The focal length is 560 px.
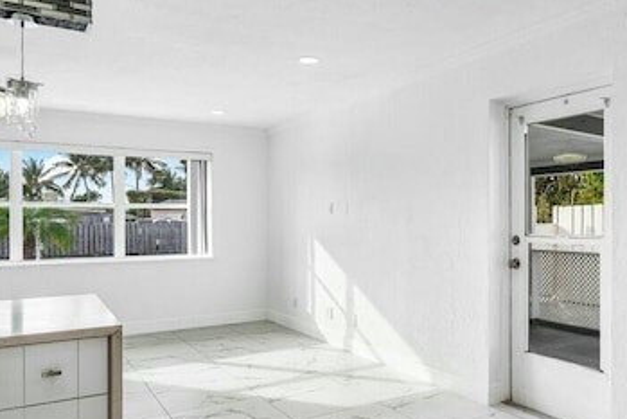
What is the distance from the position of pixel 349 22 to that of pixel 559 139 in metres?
1.48

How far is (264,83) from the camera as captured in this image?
4.92m

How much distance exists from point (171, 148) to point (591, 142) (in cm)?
491

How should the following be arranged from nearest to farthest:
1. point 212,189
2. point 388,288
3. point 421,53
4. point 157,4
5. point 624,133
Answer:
point 624,133
point 157,4
point 421,53
point 388,288
point 212,189

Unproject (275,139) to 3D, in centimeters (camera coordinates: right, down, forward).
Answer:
(-41, -85, 703)

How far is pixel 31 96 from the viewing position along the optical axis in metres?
3.17

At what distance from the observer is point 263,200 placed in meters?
7.23

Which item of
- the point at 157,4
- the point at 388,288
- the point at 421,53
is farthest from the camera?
the point at 388,288

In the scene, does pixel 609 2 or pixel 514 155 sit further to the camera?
pixel 514 155

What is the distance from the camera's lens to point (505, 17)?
3113mm

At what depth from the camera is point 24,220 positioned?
631cm

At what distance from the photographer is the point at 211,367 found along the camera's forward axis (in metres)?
5.02

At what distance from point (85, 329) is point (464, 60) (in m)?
2.89

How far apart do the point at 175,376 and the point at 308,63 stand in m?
2.70

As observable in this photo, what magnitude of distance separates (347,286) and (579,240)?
8.60 ft

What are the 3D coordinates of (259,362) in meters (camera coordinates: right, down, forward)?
(-0.45, 1.36, 5.12)

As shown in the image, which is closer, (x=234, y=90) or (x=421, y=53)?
(x=421, y=53)

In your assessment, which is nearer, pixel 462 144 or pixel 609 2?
pixel 609 2

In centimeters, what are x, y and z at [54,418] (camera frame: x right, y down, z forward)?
(-84, 70, 204)

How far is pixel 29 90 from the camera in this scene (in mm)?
3154

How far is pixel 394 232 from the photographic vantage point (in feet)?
15.2

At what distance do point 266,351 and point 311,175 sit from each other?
187 cm

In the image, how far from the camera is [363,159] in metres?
5.09
